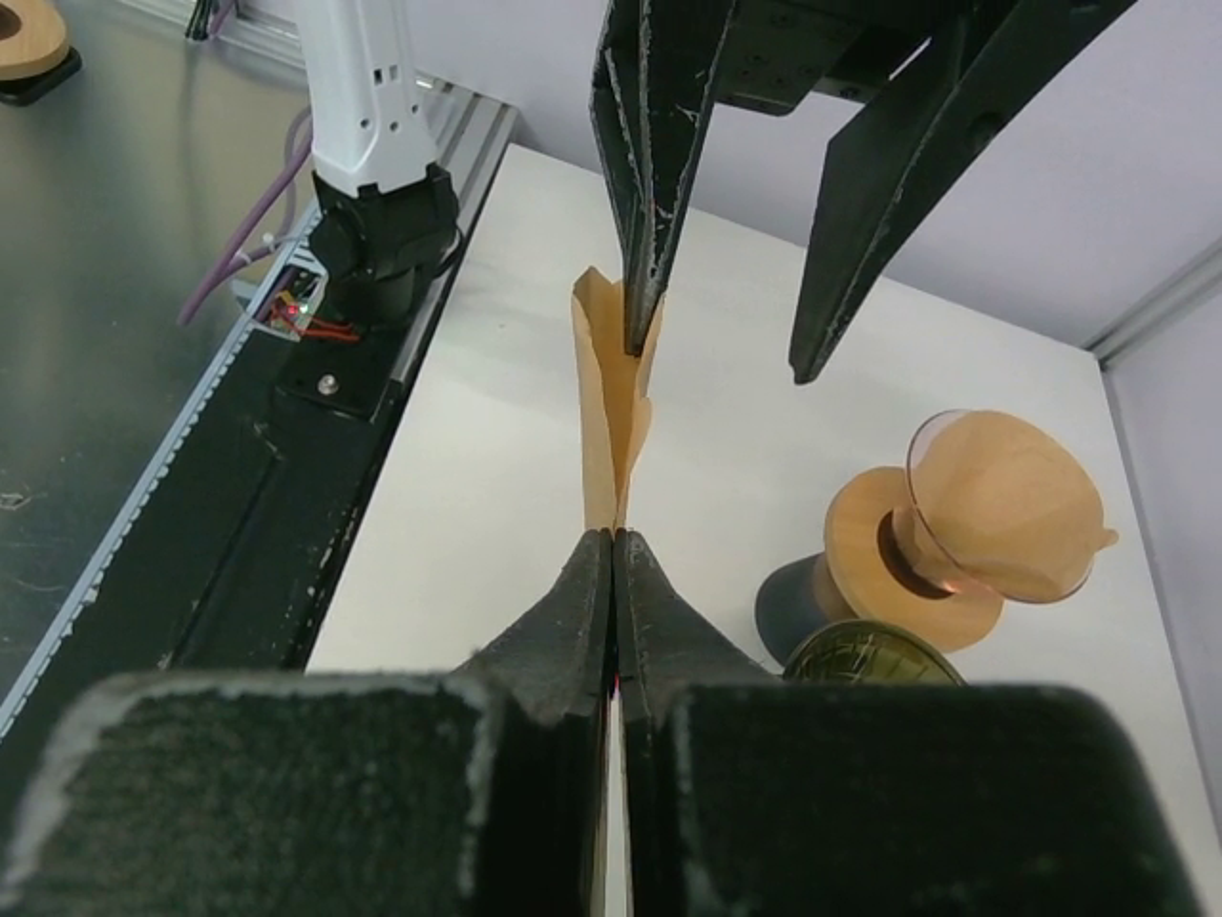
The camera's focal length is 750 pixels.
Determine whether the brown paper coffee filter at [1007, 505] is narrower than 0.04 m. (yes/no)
no
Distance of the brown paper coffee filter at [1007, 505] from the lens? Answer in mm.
around 438 mm
